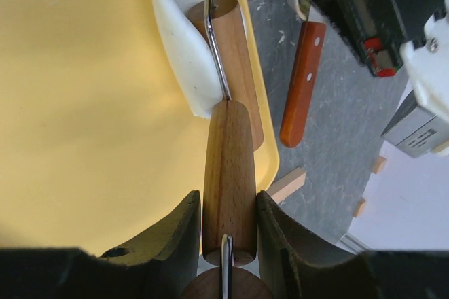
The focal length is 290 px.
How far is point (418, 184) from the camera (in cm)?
62.3
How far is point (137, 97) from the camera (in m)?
0.19
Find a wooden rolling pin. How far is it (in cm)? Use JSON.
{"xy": [227, 13], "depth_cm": 14.9}
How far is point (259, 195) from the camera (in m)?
0.14
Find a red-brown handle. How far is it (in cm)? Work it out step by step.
Location: (313, 30)
Edge pixels: (288, 147), (315, 22)
Apparent size = sqrt((315 - 288)**2 + (147 - 22)**2) = 128 px
True size ~ 11.2 cm
Distance from the camera = focal length * true size / apparent size = 290 * 11.2 / 128 = 25.4 cm
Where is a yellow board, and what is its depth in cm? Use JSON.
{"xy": [75, 135], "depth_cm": 17.8}
